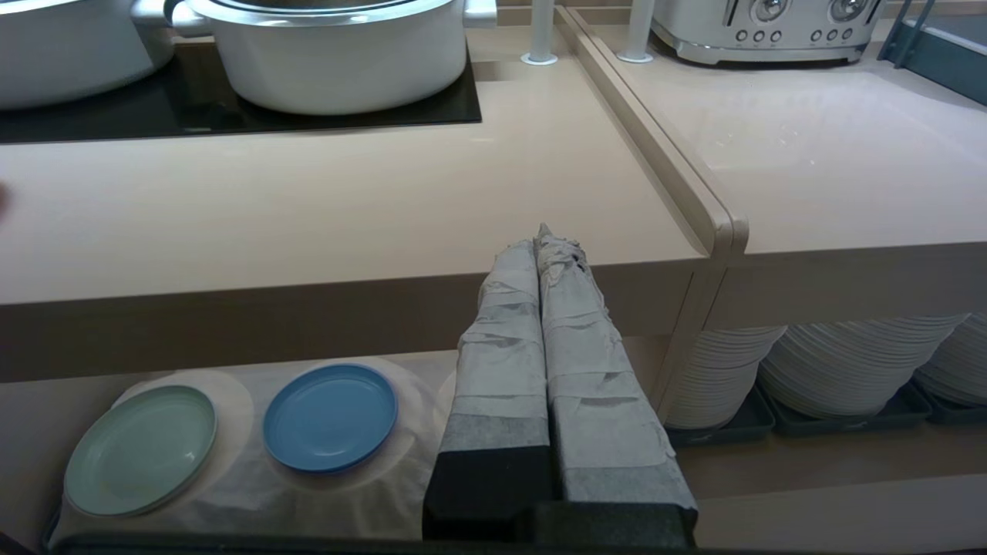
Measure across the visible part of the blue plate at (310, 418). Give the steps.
Physical size ≈ 19.2 cm
Opposite edges: (264, 418), (395, 418)
Apparent size = 395 − 264 = 131 px
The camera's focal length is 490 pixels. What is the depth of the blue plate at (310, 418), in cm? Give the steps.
Distance = focal length × physical size ÷ apparent size = 490 × 19.2 ÷ 131 = 71.8 cm
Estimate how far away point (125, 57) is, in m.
0.623
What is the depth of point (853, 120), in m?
0.579
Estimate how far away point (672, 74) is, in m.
0.693
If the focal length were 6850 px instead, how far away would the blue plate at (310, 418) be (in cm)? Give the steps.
Distance = focal length × physical size ÷ apparent size = 6850 × 19.2 ÷ 131 = 1004.0 cm
